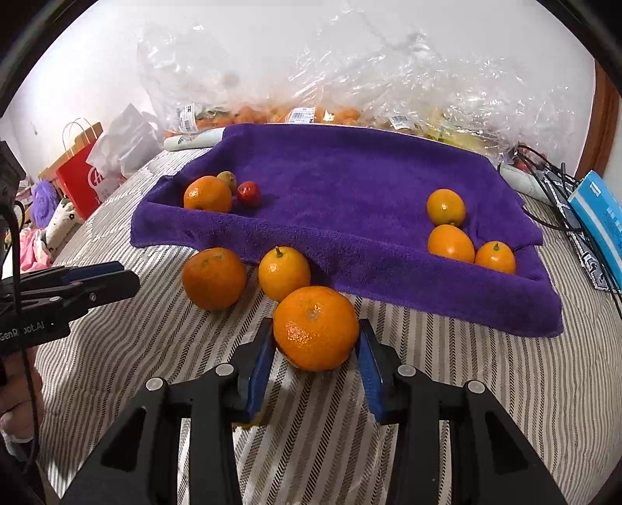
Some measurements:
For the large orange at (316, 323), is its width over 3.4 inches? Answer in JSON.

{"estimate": false}

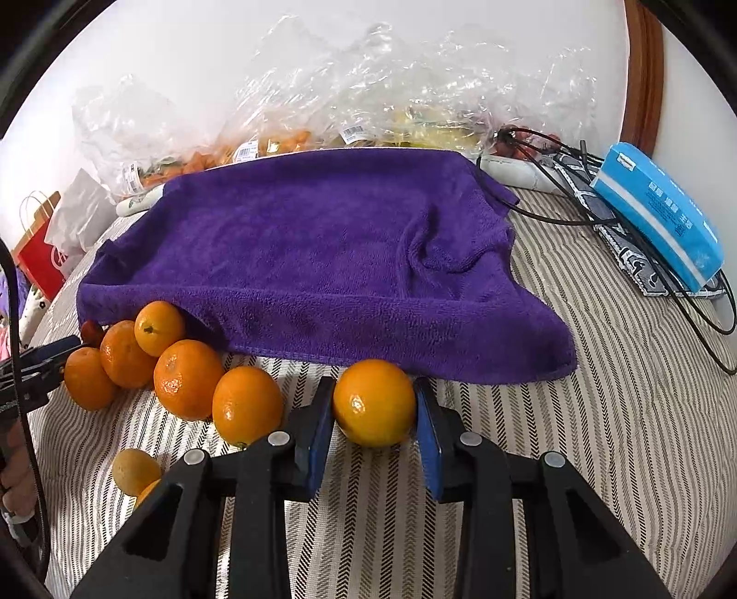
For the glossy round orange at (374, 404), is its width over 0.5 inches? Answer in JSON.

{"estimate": true}

